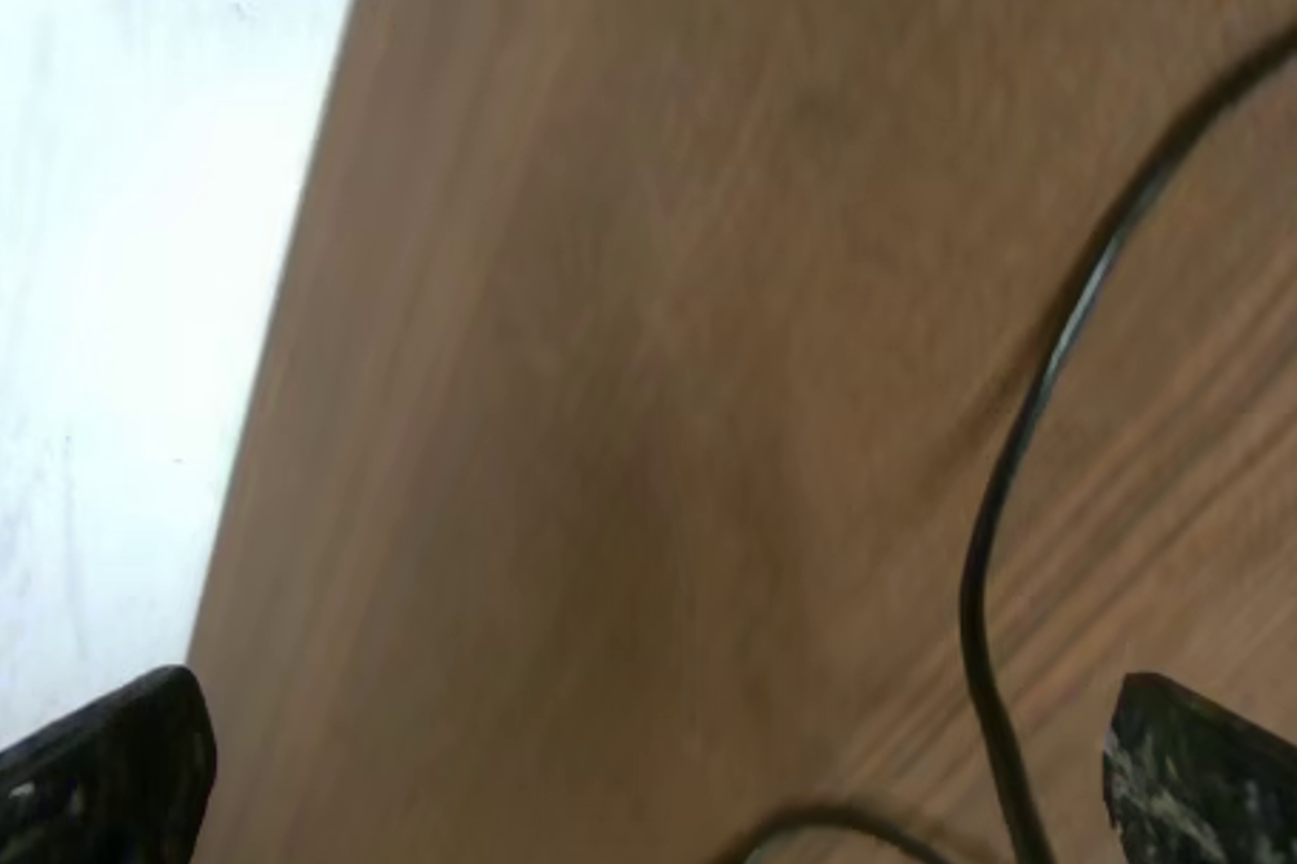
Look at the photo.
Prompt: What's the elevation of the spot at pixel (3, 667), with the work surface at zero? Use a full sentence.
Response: Measured up from the work surface, the spot at pixel (3, 667) is at 4.4 in.

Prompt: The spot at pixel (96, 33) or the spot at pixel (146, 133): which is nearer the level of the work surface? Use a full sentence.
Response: The one that's lower is the spot at pixel (146, 133).

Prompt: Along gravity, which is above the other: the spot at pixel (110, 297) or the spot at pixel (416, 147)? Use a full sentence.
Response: The one that's higher is the spot at pixel (110, 297).

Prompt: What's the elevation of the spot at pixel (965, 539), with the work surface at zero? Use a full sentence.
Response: Relative to the work surface, the height of the spot at pixel (965, 539) is 0.0 in.

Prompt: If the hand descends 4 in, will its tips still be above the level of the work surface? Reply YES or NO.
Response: YES

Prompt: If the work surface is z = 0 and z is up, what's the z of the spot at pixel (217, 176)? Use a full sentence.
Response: Measured up from the work surface, the spot at pixel (217, 176) is at 1.9 in.

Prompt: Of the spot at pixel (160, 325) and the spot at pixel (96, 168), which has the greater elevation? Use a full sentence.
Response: The one that's higher is the spot at pixel (96, 168).

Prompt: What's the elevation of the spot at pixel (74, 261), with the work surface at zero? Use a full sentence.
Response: Relative to the work surface, the height of the spot at pixel (74, 261) is 4.2 in.

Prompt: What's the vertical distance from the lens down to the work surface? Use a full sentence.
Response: The camera is 10.6 in above the work surface.

